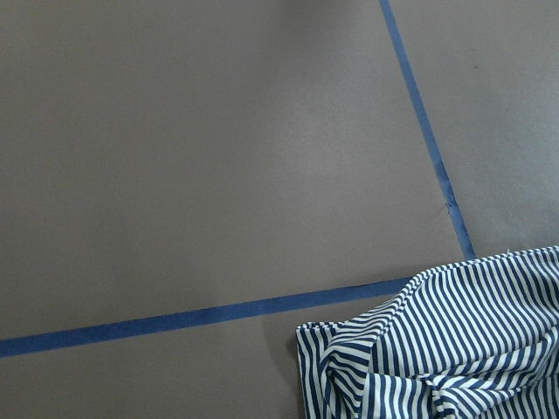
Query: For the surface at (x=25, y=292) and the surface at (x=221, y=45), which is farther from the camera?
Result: The surface at (x=221, y=45).
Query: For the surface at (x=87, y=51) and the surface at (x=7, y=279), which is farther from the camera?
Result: The surface at (x=87, y=51).
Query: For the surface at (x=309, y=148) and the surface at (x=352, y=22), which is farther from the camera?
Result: The surface at (x=352, y=22).
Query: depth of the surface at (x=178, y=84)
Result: 31.5 cm.
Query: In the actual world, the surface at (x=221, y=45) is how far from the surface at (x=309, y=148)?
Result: 11.4 cm.
